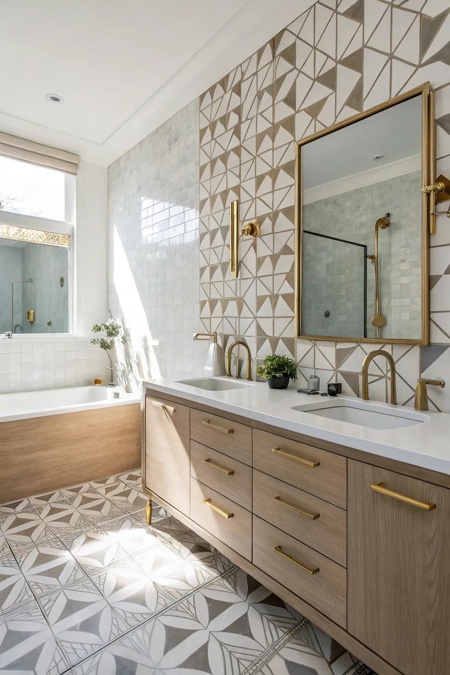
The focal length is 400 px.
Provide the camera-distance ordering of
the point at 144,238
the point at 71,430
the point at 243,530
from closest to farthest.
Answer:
the point at 243,530, the point at 71,430, the point at 144,238

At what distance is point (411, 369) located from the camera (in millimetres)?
1558

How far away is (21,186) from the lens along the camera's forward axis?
3586 millimetres

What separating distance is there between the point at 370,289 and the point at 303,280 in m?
0.39

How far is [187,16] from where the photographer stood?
219cm

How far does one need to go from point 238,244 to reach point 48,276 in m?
2.24

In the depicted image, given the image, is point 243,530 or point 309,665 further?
point 243,530

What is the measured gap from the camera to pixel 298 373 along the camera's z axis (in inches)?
80.0

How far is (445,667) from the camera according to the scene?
0.95m

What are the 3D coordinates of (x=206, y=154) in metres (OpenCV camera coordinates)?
(-0.13, -1.23, 2.69)

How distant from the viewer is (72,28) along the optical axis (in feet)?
7.52

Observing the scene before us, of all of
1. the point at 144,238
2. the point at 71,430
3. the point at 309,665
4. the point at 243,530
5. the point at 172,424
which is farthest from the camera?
the point at 144,238

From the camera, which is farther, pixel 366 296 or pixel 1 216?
pixel 1 216

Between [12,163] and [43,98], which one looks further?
[12,163]

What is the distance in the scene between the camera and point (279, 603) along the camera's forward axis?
1.62 m

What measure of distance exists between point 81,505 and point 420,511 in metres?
2.18

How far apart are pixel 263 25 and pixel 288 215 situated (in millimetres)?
1024

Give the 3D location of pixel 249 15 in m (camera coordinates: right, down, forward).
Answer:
(0.13, -1.70, 2.12)

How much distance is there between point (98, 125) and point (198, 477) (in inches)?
118

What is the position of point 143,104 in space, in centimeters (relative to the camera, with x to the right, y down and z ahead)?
(-62, -176, 304)

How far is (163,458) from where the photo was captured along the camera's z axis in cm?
212

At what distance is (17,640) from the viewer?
56.4 inches

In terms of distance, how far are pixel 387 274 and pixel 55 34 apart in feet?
7.71
